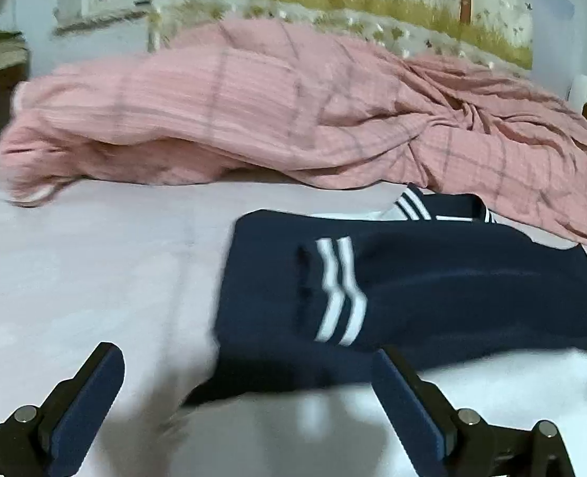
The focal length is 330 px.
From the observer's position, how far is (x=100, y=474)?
12.3 centimetres

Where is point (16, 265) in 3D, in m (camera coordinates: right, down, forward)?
(-0.289, 0.024, 0.247)

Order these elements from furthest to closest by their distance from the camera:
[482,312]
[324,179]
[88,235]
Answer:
[324,179]
[88,235]
[482,312]

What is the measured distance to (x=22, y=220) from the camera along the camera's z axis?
31.3 cm

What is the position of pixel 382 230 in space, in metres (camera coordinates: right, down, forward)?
(0.094, -0.009, 0.333)

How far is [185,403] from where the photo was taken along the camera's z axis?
17.5cm

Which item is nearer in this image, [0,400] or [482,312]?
[0,400]

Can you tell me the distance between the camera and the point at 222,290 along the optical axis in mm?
260

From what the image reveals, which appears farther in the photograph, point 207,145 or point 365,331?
point 207,145

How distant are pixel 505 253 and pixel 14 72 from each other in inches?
57.02

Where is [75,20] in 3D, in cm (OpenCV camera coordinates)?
(-73.2, -81.1, 76.3)

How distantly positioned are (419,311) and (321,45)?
51.2 cm

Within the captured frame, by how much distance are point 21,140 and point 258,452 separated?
0.44 m

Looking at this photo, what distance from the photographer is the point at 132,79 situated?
0.32m

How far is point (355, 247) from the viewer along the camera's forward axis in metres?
0.29

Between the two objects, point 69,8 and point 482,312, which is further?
point 69,8

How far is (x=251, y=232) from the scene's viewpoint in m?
0.31

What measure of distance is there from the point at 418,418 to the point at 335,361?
0.482 ft

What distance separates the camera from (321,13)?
2.787 feet

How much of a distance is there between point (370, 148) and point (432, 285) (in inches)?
10.12

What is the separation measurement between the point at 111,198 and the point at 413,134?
0.48 metres

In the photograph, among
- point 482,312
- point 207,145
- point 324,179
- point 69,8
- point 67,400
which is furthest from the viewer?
point 69,8

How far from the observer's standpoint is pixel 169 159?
406 mm
